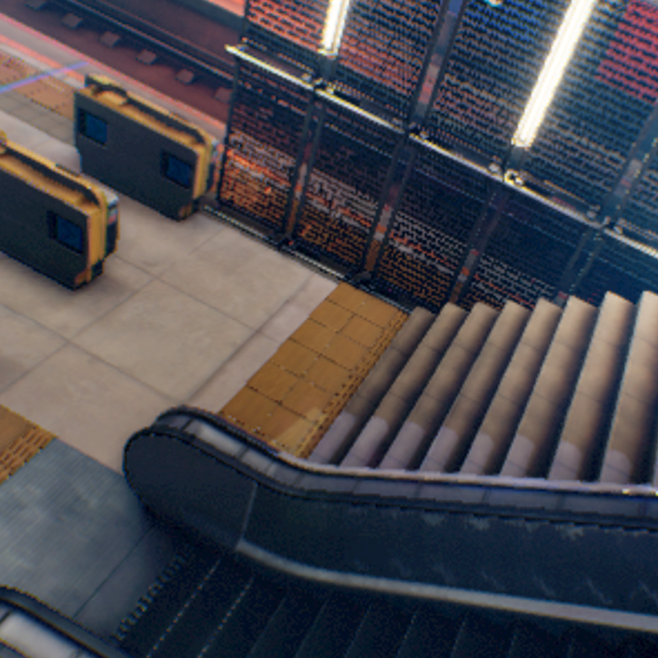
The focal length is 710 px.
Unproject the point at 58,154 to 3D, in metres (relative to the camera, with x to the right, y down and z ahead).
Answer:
(-3.85, -2.57, 10.92)

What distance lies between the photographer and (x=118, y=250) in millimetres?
9674

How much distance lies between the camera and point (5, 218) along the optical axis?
8.83m

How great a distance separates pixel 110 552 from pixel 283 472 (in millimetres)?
1795

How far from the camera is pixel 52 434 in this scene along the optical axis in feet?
24.5

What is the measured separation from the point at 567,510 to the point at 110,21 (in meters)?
15.9

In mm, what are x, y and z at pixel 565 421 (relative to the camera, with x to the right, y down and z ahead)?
(2274, 874, 6552)

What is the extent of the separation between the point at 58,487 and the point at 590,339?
18.7 ft

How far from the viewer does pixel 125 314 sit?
886 centimetres

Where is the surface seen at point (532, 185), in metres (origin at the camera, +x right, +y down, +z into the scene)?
(2.46, -1.72, 8.21)

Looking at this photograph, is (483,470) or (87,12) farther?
(87,12)

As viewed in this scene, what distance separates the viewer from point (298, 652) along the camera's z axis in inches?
234

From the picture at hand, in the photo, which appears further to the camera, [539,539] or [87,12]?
[87,12]

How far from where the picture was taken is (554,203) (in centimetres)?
829

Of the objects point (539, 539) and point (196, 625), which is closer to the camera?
point (539, 539)

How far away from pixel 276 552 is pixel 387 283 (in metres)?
4.73

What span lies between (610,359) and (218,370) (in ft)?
14.5

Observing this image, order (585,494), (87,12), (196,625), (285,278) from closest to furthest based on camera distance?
(585,494)
(196,625)
(285,278)
(87,12)

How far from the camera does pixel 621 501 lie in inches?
184

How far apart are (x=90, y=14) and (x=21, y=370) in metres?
12.0

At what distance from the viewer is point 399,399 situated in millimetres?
8040

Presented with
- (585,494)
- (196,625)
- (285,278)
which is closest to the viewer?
(585,494)

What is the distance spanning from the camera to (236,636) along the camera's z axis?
636 cm
